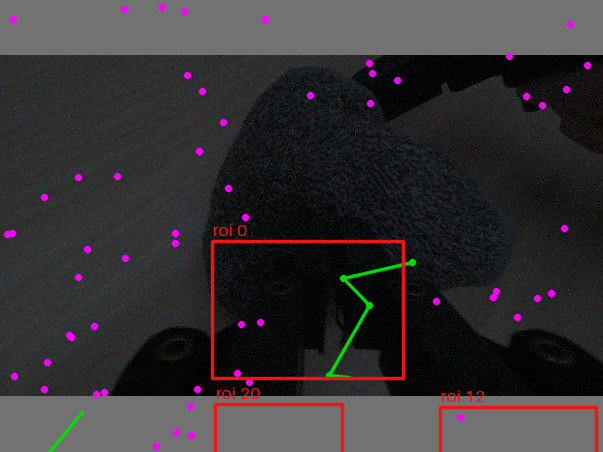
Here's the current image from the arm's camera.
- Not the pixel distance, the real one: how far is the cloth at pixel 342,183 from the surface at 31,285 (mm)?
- 131 millimetres
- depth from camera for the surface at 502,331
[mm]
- 151 millimetres
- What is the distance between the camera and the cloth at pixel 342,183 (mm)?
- 92 millimetres
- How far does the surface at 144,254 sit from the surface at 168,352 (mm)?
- 93 millimetres
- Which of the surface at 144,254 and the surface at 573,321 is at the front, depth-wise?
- the surface at 144,254
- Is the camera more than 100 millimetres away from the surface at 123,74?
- yes
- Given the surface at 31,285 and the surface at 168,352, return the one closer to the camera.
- the surface at 168,352
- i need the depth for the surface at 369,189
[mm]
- 93 millimetres
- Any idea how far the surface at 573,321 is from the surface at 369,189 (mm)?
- 153 millimetres
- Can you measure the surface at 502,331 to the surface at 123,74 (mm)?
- 257 millimetres
